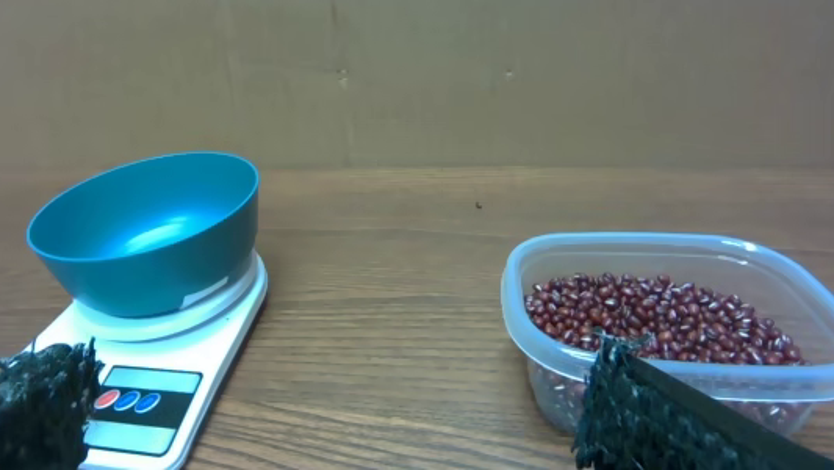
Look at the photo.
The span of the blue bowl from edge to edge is 13.7 centimetres.
